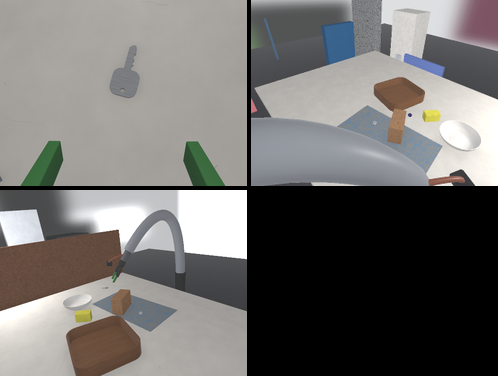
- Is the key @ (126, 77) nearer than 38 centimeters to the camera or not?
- yes
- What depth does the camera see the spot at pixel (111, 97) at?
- 17.4 centimeters
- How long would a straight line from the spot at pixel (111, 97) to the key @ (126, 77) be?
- 2.2 centimeters
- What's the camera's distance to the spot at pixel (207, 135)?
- 16.9 centimeters
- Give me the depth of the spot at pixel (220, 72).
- 17.9 centimeters
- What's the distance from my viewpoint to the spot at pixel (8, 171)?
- 16.1 centimeters
